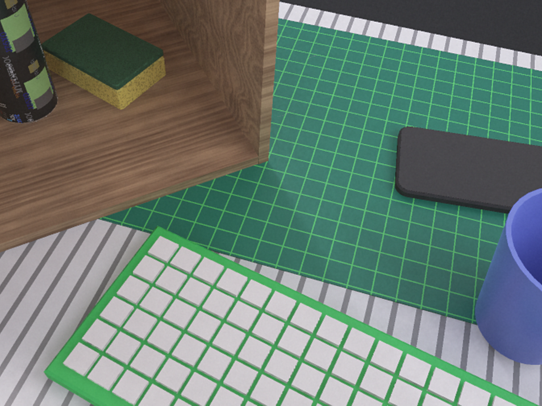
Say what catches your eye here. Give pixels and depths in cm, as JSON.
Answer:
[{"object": "phone", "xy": [481, 169], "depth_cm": 48.8}, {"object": "sponge", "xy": [105, 60], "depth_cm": 50.4}]

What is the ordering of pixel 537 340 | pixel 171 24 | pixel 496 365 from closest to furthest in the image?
1. pixel 537 340
2. pixel 496 365
3. pixel 171 24

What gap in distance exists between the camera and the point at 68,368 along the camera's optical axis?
360mm

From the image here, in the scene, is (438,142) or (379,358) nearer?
(379,358)

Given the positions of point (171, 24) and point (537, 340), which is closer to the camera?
point (537, 340)

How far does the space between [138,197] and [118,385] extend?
0.154 m

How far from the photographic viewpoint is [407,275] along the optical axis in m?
0.431

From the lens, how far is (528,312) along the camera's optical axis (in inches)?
13.40

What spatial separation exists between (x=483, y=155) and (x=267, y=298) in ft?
0.771

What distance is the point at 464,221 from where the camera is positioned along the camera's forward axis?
18.31 inches

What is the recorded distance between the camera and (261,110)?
44.2 centimetres

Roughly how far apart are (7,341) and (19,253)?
71 mm

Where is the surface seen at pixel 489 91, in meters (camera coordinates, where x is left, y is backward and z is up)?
(-0.209, -0.562, 0.107)

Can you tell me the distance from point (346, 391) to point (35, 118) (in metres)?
0.339

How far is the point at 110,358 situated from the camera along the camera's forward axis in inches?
14.39

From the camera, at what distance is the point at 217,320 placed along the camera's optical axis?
1.255 feet

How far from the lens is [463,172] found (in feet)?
1.592

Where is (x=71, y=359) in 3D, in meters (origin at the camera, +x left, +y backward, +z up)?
(0.127, -0.360, -0.100)
